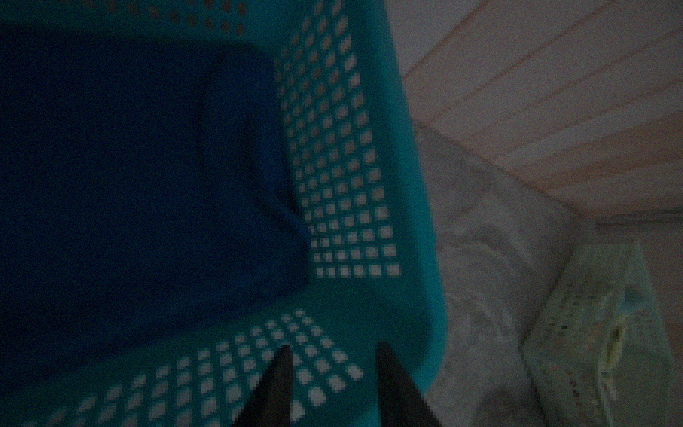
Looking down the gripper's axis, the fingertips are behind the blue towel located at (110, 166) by 8 cm.
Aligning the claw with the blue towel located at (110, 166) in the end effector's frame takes 13 cm to the left and 5 cm up.
